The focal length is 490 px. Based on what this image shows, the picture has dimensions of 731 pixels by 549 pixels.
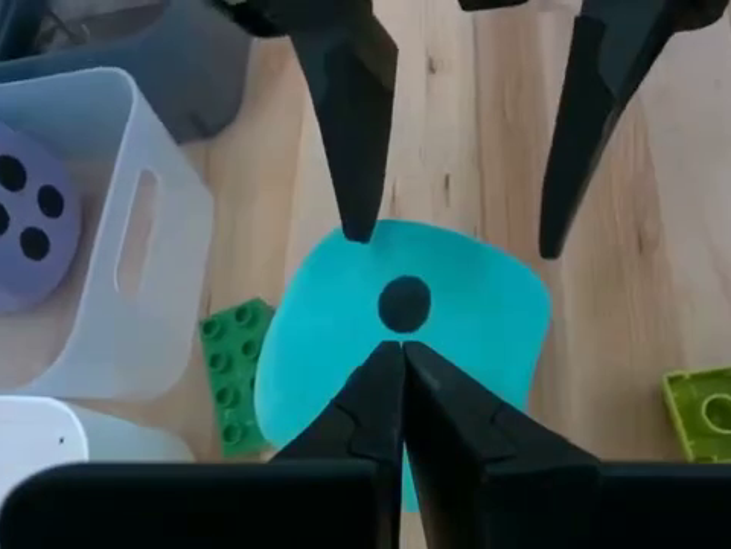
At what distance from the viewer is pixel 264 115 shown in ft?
0.95

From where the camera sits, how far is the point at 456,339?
0.452ft

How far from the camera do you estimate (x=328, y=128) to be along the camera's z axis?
13.5cm

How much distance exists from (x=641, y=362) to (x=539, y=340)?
0.09 m

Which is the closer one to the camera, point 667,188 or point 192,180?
point 667,188

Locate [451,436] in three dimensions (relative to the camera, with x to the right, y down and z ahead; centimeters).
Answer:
(1.2, 2.2, 6.8)

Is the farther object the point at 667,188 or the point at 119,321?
the point at 667,188

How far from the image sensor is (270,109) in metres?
0.29

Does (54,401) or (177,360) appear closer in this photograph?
(54,401)

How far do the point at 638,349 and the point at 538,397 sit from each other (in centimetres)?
4.5

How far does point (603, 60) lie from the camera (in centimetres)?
10.6

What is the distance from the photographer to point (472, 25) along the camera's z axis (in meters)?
0.28

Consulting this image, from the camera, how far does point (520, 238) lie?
228 millimetres

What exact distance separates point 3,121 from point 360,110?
0.690ft

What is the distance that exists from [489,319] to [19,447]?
0.808ft

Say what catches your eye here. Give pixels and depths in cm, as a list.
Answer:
- green brick (233, 366): 21.5 cm

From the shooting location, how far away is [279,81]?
0.969 ft

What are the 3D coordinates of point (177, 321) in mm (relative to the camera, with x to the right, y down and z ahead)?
(-90, 22, 234)
